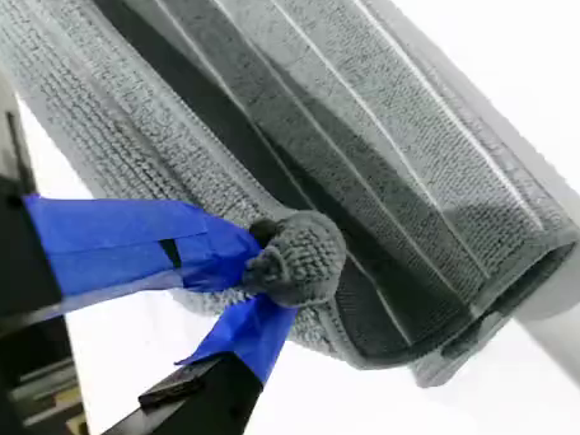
Distance from camera to the towel at pixel [349, 130]: does it exceed 0.092 metres?
Yes

what depth is the point at [238, 333] at
(in m) No need to be exact. Number only.
0.12

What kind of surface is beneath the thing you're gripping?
A plain white surface

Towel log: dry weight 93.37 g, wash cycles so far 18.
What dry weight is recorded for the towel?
The towel's recorded dry weight is 93.37 g.

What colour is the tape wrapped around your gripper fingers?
Bright blue

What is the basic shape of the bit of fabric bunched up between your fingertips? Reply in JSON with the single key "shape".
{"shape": "round"}

